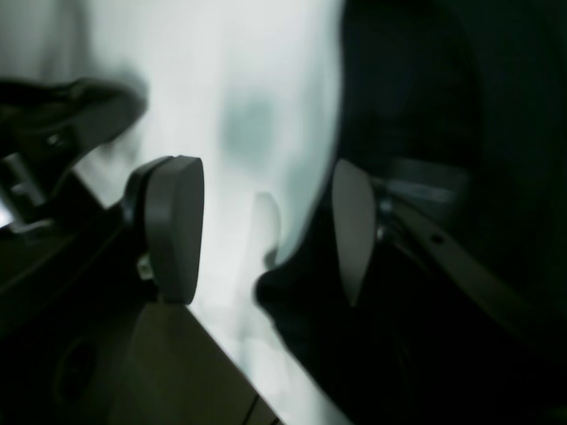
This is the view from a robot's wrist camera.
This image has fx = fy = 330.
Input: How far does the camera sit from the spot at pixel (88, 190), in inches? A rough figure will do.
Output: Close to 11 inches.
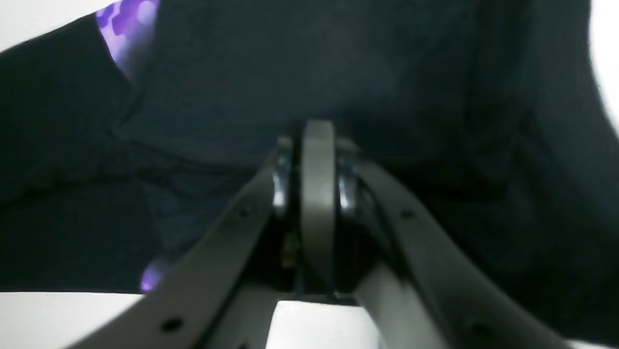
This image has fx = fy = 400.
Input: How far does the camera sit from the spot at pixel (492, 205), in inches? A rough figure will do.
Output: Close to 6 inches.
